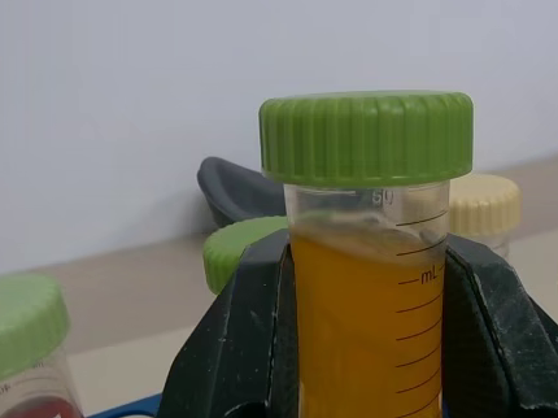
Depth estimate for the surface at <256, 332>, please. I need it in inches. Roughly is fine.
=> 3 in.
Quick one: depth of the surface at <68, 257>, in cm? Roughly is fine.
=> 51 cm.
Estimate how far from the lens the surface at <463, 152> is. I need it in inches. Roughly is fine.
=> 3 in.
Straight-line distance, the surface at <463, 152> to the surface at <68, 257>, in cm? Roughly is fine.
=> 50 cm.
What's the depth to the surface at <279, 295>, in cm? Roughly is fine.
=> 7 cm.
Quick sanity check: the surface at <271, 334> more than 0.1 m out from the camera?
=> No.
